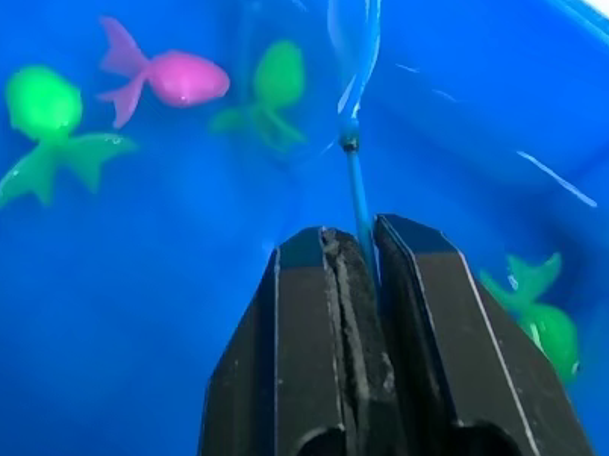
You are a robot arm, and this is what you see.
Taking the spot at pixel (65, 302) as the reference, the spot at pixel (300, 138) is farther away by 1.0 in.
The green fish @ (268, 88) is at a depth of 6.8 in.
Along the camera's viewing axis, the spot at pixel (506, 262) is 7.3 in out.
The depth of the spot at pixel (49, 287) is 5.8 in.
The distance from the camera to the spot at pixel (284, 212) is 6.6 in.
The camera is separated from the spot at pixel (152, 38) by 7.1 in.
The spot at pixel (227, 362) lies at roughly 2.6 in from the camera.
